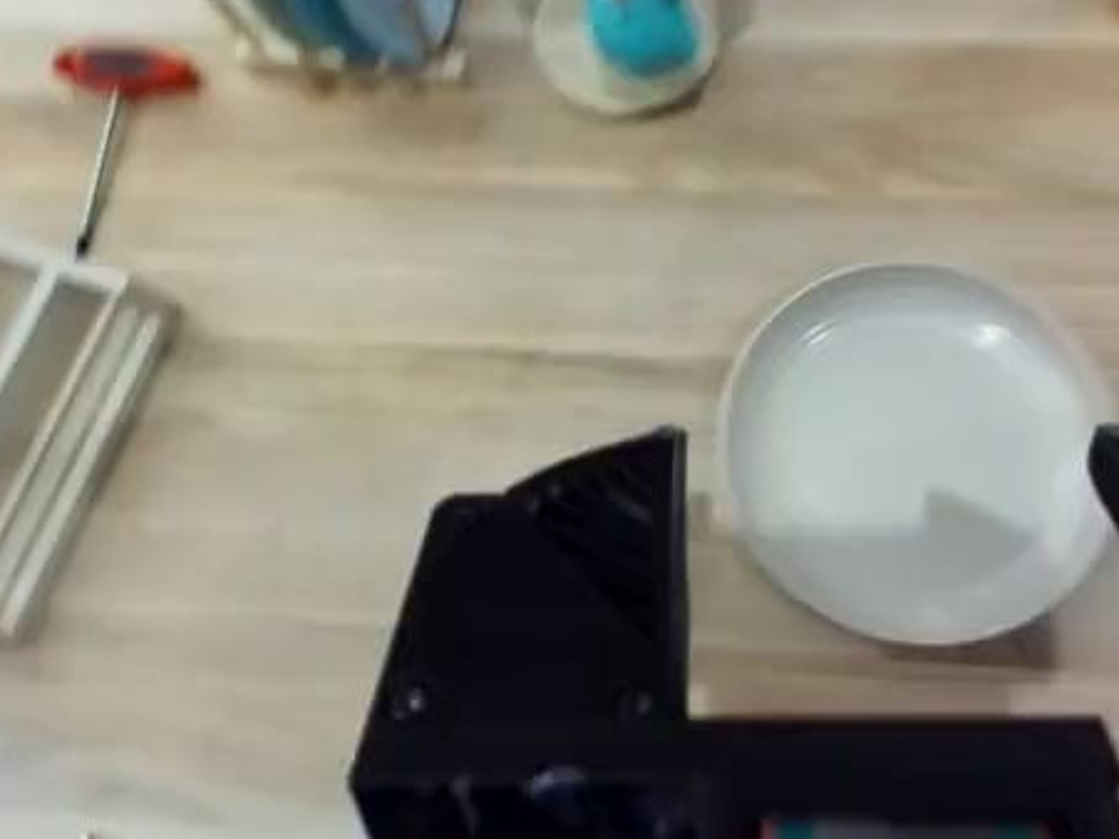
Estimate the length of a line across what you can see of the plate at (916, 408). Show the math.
Physical size: about 18.2 cm
Opposite edges: (915, 266), (915, 641)
Size in pixels = 641 - 266 = 375 px
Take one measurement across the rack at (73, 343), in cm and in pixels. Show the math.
Physical size: about 17.9 cm
Opposite edges: (38, 249), (38, 621)
Size in pixels = 621 - 249 = 372 px
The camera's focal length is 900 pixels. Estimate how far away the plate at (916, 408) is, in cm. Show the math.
Distance = focal length * physical size / size in pixels = 900 * 18.2 / 375 = 43.7 cm
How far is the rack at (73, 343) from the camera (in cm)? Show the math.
Distance = focal length * physical size / size in pixels = 900 * 17.9 / 372 = 43.3 cm
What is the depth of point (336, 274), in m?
0.471
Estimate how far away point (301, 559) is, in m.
0.432
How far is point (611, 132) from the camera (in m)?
0.485
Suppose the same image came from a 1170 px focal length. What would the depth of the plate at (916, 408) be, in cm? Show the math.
Distance = focal length * physical size / size in pixels = 1170 * 18.2 / 375 = 56.8 cm
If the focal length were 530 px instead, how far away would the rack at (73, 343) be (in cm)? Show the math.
Distance = focal length * physical size / size in pixels = 530 * 17.9 / 372 = 25.5 cm
